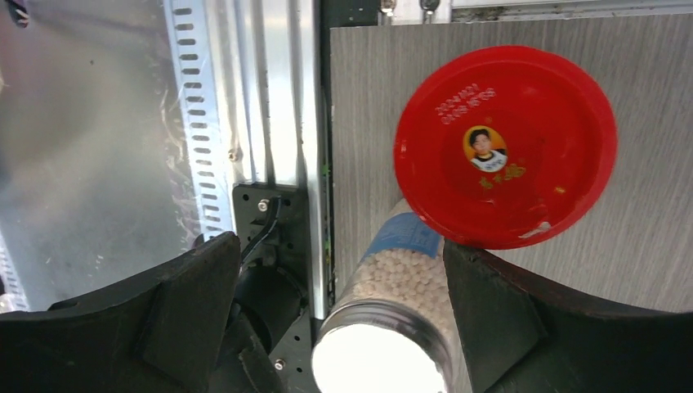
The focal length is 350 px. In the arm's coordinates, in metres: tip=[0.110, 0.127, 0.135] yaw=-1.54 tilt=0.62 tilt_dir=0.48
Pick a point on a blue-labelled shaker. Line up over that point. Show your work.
Blue-labelled shaker: pixel (404, 282)
Spot straight below the gripper: (392, 171)
Gap right in the picture: about 0.026 m
Gap up in the picture: about -0.024 m
Picture right, in the arm's axes = (cos(yaw), sin(yaw)) = (cos(-1.54), sin(-1.54)) = (0.031, -1.000)
Picture up, in the arm's axes = (-sin(yaw), cos(yaw)) = (1.000, 0.031)
Move = gap right * picture right + gap up * picture up = 0.026 * (0.031, -1.000) + (-0.024) * (1.000, 0.031) = (-0.023, -0.027) m
Target = tip + move = (0.110, 0.127) + (-0.023, -0.027) = (0.087, 0.100) m
Distance to move = sqrt((-0.023)^2 + (-0.027)^2) = 0.035 m
Lined up to begin with (within 0.02 m)? 0.035 >= 0.02, so no
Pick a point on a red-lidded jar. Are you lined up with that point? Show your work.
Red-lidded jar: pixel (505, 146)
Spot straight below the gripper: (392, 171)
Gap right in the picture: about 0.057 m
Gap up in the picture: about 0.045 m
Picture right, in the arm's axes = (cos(yaw), sin(yaw)) = (cos(-1.54), sin(-1.54)) = (0.031, -1.000)
Picture up, in the arm's axes = (-sin(yaw), cos(yaw)) = (1.000, 0.031)
Move = gap right * picture right + gap up * picture up = 0.057 * (0.031, -1.000) + 0.045 * (1.000, 0.031) = (0.047, -0.056) m
Target = tip + move = (0.110, 0.127) + (0.047, -0.056) = (0.157, 0.071) m
Distance to move = sqrt(0.047^2 + (-0.056)^2) = 0.073 m
Lined up (within 0.02 m)? 0.073 >= 0.02, so no
